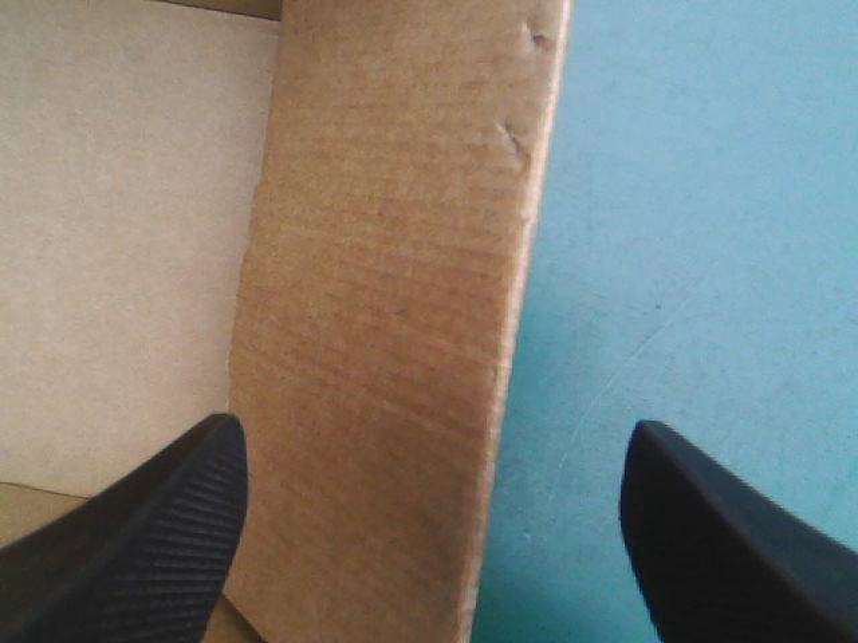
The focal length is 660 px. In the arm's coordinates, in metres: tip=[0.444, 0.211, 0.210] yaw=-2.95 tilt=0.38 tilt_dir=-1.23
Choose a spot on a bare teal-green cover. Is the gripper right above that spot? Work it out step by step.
Bare teal-green cover: pixel (697, 201)
Spot straight below the gripper: (447, 384)
Error right in the image ≈ 0.085 m
Error up in the image ≈ 0.067 m
Image right, in the arm's axes = (cos(yaw), sin(yaw)) = (cos(-2.95), sin(-2.95)) = (-0.982, -0.190)
Image up, in the arm's axes = (-sin(yaw), cos(yaw)) = (0.190, -0.982)
Move = error right × image right + error up × image up = 0.085 × (-0.982, -0.190) + 0.067 × (0.190, -0.982) = (-0.071, -0.082) m
New position = tip + move = (0.444, 0.211) + (-0.071, -0.082) = (0.373, 0.129) m
Distance to move = √((-0.071)² + (-0.082)²) = 0.108 m
Lined up (within 0.02 m)? 0.108 ≥ 0.02, so no
